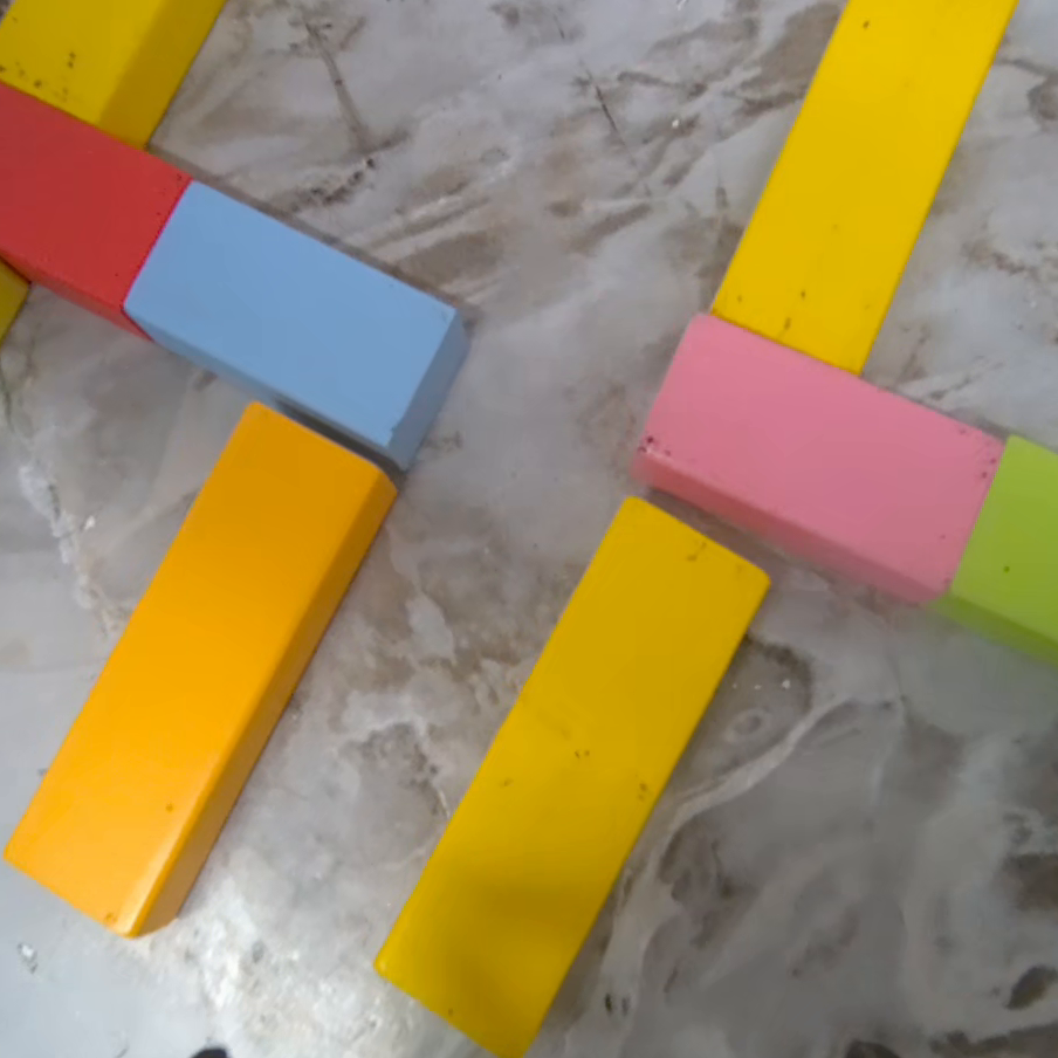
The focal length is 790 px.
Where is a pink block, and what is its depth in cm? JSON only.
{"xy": [845, 473], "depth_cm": 14.0}
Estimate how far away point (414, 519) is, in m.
0.159
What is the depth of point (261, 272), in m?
0.151
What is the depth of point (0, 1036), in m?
0.152
